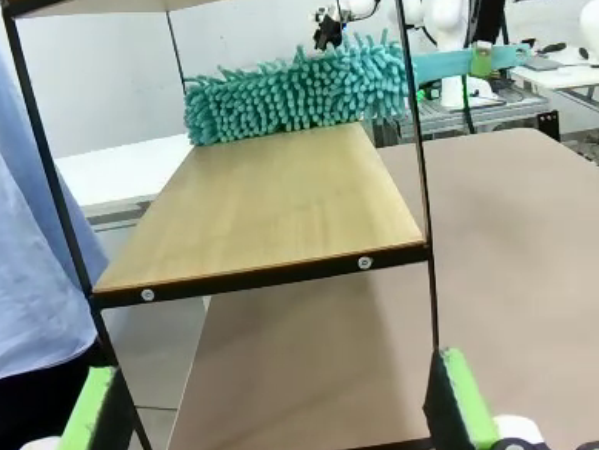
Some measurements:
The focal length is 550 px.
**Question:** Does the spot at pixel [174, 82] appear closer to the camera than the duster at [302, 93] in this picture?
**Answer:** No

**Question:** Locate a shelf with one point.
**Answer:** [265, 205]

